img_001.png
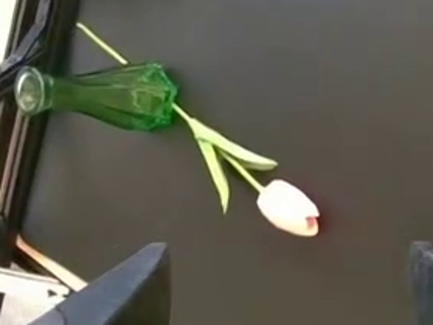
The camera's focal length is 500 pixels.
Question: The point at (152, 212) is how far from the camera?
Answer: 0.487 m

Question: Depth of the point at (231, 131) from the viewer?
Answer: 0.433 m

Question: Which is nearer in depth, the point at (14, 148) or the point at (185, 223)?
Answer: The point at (185, 223)

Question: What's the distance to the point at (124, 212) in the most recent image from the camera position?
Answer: 0.509 m

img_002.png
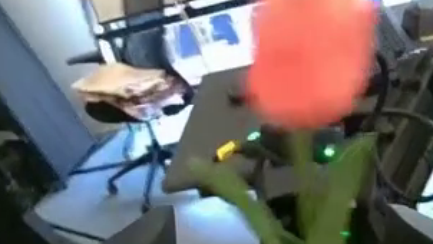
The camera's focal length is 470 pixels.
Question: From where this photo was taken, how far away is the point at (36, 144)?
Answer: 3.018 m

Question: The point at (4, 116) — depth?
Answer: 2.943 m

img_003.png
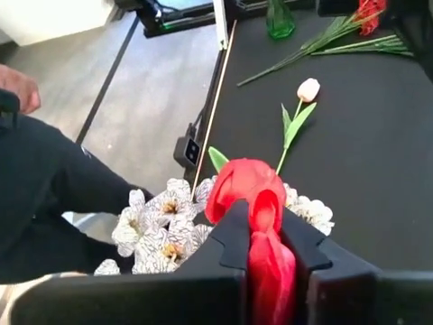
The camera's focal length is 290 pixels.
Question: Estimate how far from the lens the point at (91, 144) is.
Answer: 2.124 m

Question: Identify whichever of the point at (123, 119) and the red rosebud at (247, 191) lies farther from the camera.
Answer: The point at (123, 119)

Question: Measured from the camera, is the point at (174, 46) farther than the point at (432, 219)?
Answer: Yes

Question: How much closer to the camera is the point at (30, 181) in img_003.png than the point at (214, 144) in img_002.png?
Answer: 0.269 m

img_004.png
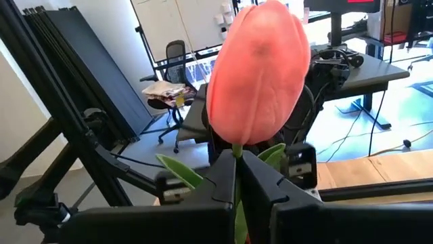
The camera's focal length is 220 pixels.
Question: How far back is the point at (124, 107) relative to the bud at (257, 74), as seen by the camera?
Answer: 2.902 m

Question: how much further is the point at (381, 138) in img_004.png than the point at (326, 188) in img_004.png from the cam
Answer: 1.356 m

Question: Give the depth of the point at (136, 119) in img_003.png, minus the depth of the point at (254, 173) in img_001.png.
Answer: 1.665 m

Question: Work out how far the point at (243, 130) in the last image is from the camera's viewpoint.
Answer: 0.095 m

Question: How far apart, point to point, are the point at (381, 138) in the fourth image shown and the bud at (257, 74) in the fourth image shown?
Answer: 2.255 m

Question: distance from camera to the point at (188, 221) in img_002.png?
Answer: 2.313 m

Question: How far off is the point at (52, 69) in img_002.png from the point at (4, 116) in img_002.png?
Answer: 0.551 m

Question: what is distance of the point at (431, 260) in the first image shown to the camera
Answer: 0.091 m

